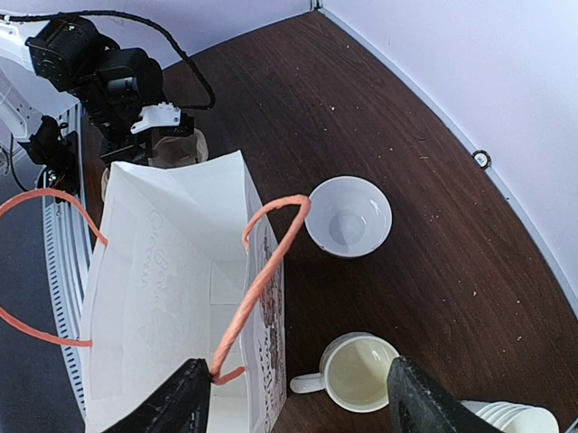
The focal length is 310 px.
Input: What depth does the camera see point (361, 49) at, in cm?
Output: Depth: 63.4 centimetres.
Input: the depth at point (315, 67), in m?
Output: Looks like 0.614 metres.
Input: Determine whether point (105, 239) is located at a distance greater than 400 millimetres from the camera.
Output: nope
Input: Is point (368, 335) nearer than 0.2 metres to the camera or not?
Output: nope
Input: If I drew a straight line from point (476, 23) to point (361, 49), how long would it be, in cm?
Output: Just about 31.0 centimetres.
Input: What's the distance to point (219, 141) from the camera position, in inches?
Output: Around 21.6 inches.
